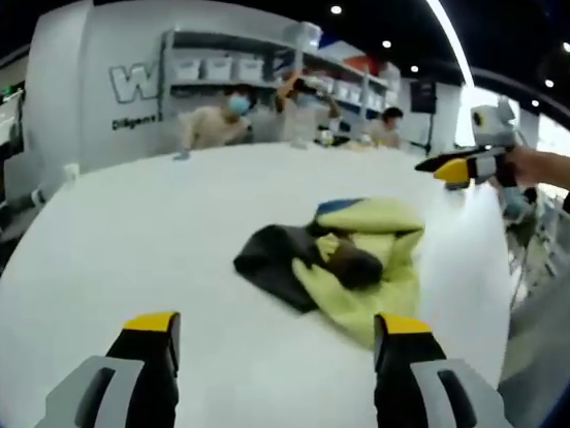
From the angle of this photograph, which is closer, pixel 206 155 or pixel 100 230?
pixel 100 230

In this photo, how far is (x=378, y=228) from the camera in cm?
27.6

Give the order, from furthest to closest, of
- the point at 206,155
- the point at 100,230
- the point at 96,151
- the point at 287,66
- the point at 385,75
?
the point at 385,75, the point at 287,66, the point at 96,151, the point at 206,155, the point at 100,230

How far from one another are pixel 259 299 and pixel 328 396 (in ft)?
0.419

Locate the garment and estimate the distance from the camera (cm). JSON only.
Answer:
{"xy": [345, 272], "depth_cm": 22.9}

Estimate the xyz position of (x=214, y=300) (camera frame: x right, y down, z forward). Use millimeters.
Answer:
(-76, 94, 217)

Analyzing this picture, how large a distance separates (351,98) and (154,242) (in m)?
3.607

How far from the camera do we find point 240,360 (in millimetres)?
157

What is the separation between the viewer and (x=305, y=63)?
8.644 ft

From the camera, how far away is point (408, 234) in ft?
0.857

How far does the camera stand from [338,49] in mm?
3103

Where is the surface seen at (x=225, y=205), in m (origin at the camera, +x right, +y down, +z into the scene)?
(-0.119, -0.018, 0.432)

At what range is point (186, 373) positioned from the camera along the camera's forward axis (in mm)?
135

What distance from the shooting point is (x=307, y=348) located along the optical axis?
17.3 cm

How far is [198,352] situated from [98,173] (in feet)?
2.832

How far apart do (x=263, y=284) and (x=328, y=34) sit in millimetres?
4283

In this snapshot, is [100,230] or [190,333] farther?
[100,230]

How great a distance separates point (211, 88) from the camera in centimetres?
226.8
